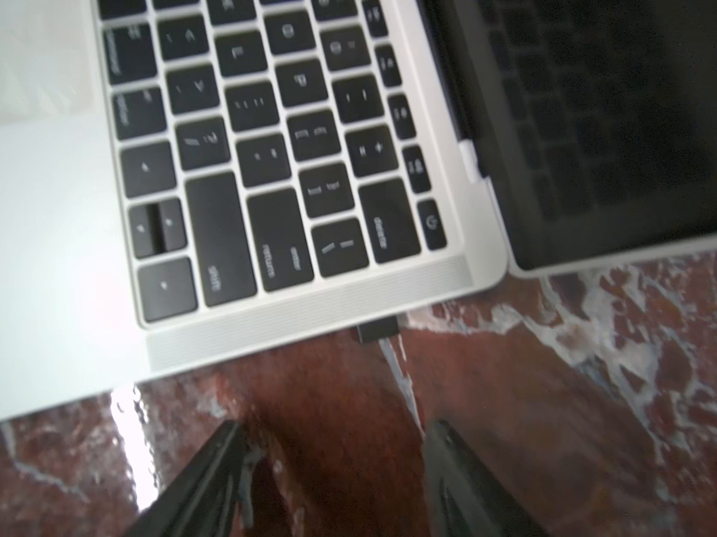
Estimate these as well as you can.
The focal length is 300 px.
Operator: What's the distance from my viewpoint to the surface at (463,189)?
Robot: about 11.0 centimeters
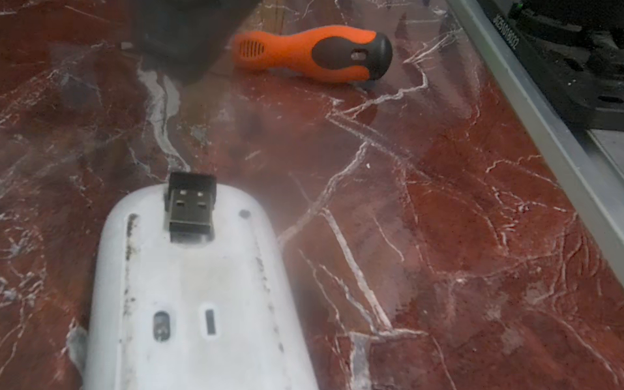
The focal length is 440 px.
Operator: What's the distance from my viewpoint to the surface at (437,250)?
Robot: about 17.2 centimeters
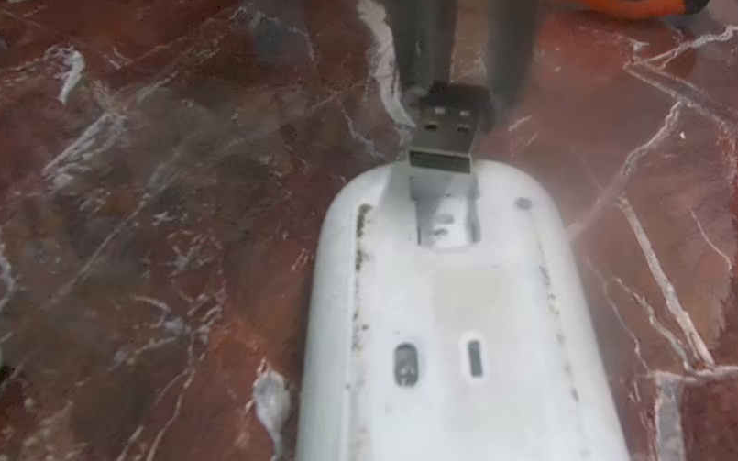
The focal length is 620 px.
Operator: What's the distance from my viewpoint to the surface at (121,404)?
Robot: about 13.9 centimeters
